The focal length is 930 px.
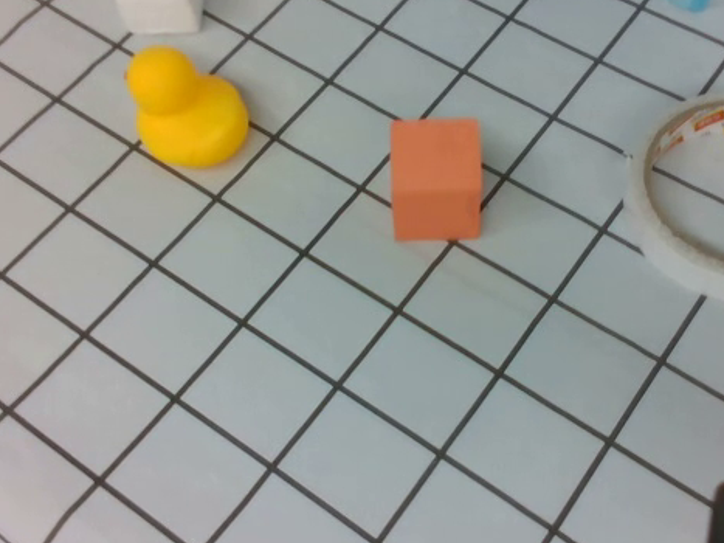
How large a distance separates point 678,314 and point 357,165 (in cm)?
15.1

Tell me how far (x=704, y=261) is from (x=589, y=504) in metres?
0.107

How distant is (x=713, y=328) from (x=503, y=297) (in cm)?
8.4

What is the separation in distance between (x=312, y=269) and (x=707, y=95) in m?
0.187

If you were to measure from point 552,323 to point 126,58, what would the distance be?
0.242m

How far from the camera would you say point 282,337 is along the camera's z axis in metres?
0.377

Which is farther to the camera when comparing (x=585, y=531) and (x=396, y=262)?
(x=396, y=262)

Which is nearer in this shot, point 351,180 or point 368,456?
point 368,456

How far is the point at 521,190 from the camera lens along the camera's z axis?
1.335 ft

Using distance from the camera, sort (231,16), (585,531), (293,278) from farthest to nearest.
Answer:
1. (231,16)
2. (293,278)
3. (585,531)

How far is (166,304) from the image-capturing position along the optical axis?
0.388 m

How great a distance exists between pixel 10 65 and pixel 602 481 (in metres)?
0.332

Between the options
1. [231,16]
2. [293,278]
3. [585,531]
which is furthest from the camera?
[231,16]

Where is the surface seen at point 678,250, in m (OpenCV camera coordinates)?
(0.125, -0.008, 0.368)

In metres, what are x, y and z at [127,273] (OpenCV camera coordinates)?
(-0.098, 0.001, 0.397)

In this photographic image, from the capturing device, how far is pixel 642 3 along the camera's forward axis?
458mm

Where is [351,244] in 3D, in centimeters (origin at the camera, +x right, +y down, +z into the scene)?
(-0.5, -1.2, 39.8)

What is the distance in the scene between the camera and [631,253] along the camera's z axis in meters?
0.387

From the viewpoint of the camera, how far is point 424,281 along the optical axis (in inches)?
15.23

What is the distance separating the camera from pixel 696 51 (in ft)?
1.446

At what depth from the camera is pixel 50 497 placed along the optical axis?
350mm

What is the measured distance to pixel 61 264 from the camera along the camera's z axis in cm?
40.1
